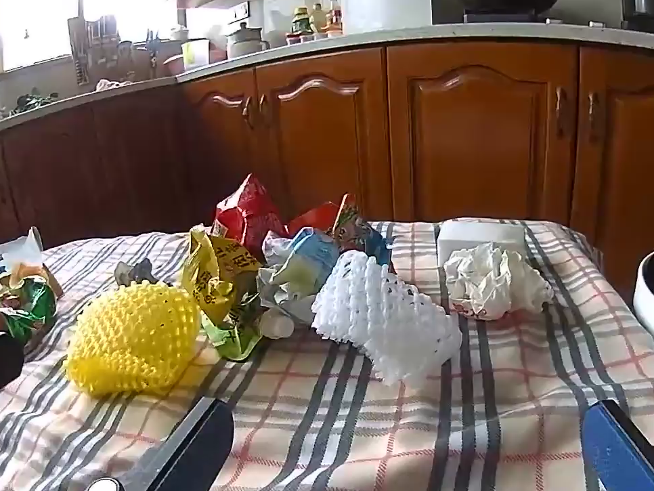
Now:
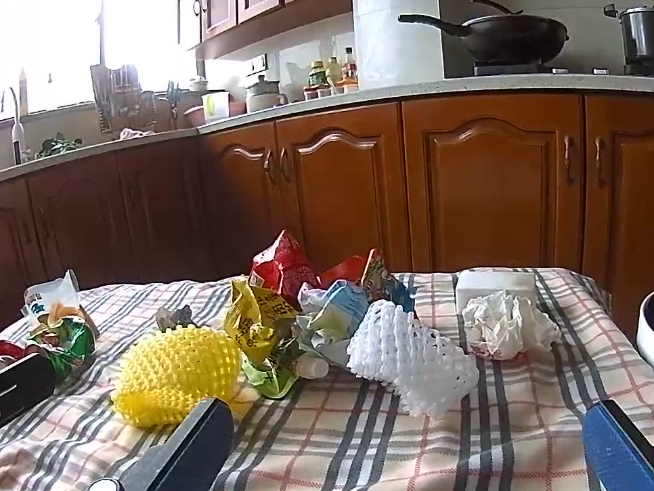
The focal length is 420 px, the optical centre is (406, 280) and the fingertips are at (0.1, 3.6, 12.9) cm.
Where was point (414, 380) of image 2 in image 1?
[388, 343]
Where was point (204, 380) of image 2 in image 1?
[157, 342]
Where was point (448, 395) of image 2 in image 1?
[427, 361]
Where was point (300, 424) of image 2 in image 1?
[262, 391]
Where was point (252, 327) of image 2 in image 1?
[211, 281]
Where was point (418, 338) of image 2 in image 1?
[393, 296]
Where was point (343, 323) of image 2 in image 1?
[310, 276]
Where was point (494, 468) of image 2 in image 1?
[478, 450]
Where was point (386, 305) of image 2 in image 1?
[357, 257]
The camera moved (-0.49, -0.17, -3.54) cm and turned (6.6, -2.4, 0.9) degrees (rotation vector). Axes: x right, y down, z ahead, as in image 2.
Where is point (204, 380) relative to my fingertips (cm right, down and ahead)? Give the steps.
Match in image 1: (157, 342)
Lens distortion: too large to triangulate
Estimated depth ≈ 26.8 cm
Right of the camera ≈ -14.4 cm
Down from the camera ≈ 7.1 cm
From the fingertips = (right, down, depth) − fingertips = (-14.4, 7.1, 26.8) − (0.1, 3.6, 12.9) = (-14.5, 3.5, 13.9) cm
Would the fingertips close on that exact spot? no
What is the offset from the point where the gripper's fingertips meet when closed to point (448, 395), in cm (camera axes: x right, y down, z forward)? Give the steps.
Match in image 1: (427, 361)
Lens distortion: too large to triangulate
Estimated depth ≈ 25.9 cm
Right of the camera ≈ 2.7 cm
Down from the camera ≈ 7.4 cm
From the fingertips = (right, down, depth) − fingertips = (2.7, 7.4, 25.9) − (0.1, 3.6, 12.9) = (2.6, 3.8, 13.0) cm
Would the fingertips close on that exact spot? no
